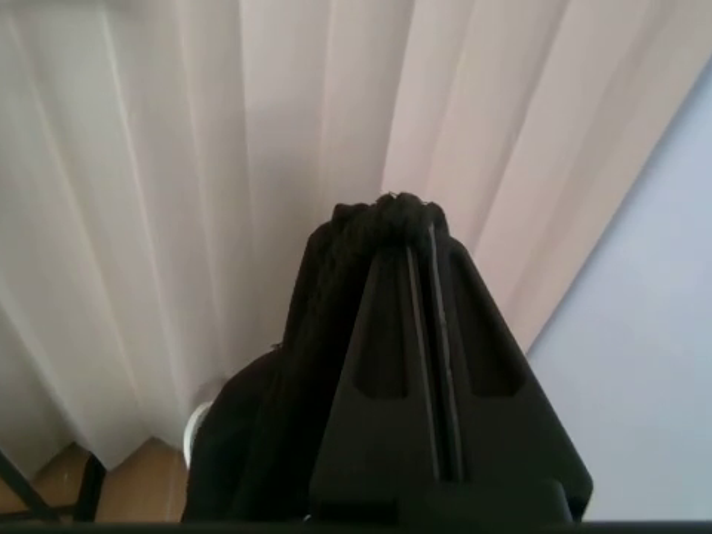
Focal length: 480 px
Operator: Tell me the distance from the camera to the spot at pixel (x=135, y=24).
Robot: 53.5 cm
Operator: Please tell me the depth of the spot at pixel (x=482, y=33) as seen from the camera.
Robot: 55.9 cm
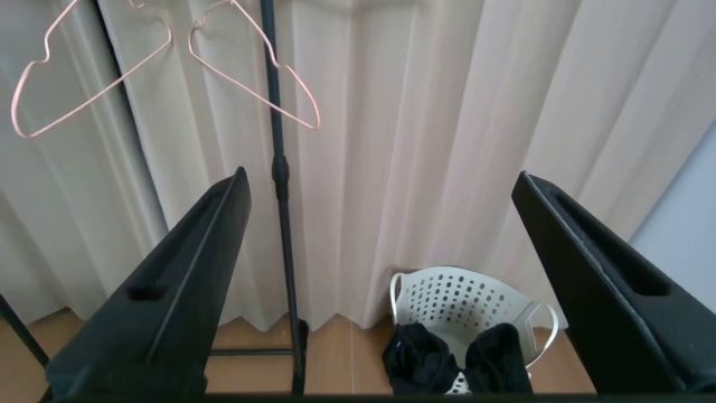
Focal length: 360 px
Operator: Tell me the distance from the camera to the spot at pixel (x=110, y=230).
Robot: 105.6 cm
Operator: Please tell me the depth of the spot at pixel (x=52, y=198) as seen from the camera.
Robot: 99.8 cm
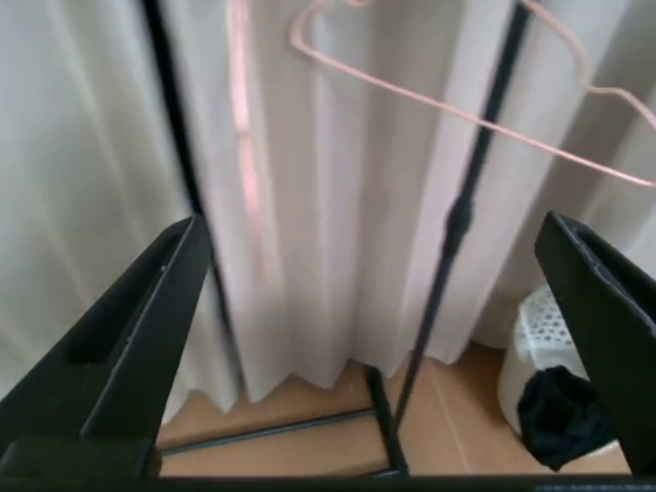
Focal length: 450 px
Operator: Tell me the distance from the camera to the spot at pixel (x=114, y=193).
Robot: 75.7 cm
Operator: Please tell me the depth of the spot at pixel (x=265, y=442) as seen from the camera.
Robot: 119.4 cm
